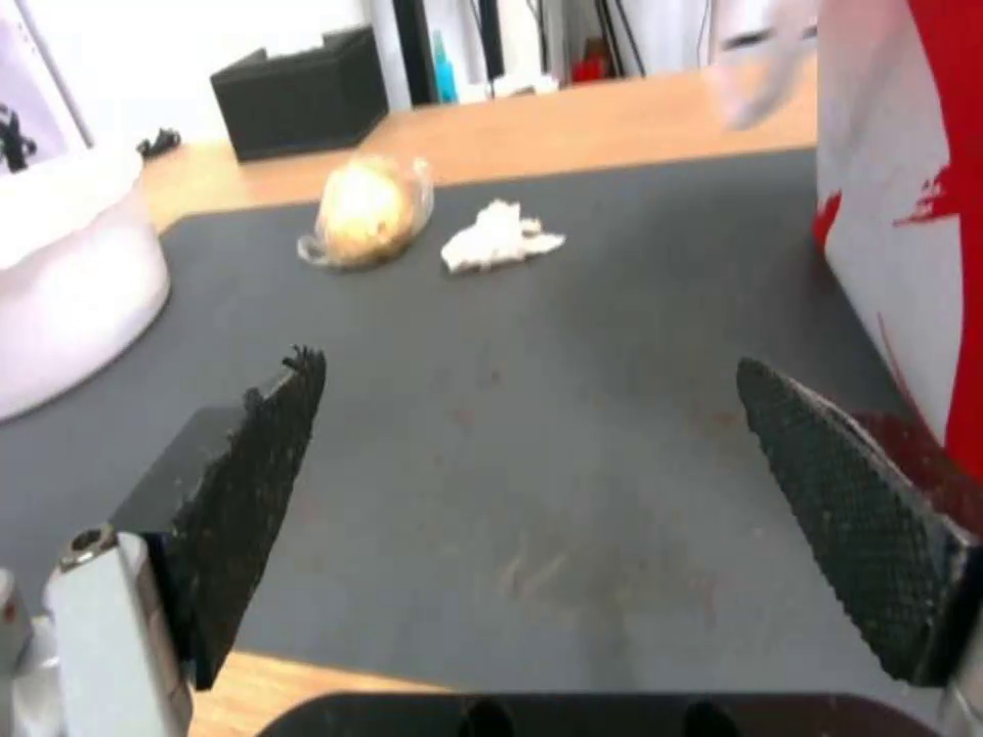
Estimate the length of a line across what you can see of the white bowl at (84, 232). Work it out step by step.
True size ≈ 21.0 cm
Endpoints: (84, 152), (84, 378)
Size in the image = 378 - 152 = 226 px
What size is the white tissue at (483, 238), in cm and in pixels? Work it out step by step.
True size ≈ 8.3 cm
Endpoints: (441, 253), (538, 220)
Size in the image = √((538 - 441)² + (253 - 220)²) = 102 px
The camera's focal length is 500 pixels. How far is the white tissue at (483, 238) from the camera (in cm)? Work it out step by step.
Distance from the camera = focal length · true size / size in the image = 500 · 8.3 / 102 = 40.7 cm
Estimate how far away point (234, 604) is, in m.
0.086
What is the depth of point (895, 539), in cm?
7.8
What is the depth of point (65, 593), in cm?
6.6
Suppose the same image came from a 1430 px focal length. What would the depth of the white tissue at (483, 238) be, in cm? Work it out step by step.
Distance from the camera = focal length · true size / size in the image = 1430 · 8.3 / 102 = 116.4 cm
